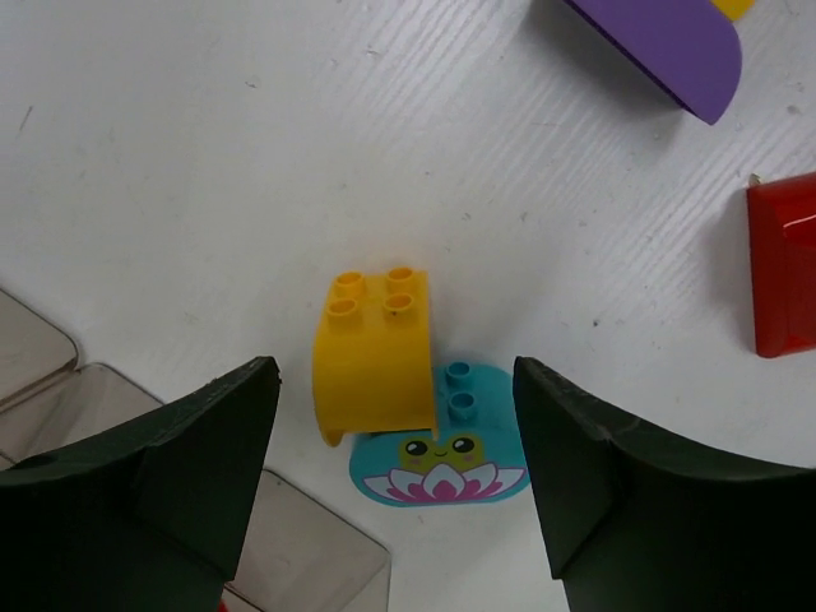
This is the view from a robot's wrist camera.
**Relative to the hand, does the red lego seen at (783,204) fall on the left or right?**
Right.

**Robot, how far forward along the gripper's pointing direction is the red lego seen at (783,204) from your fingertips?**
About 0.045 m.

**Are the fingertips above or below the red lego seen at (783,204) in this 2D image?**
Below.

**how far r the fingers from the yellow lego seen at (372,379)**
About 0.018 m.

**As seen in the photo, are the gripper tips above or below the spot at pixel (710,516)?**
Above.

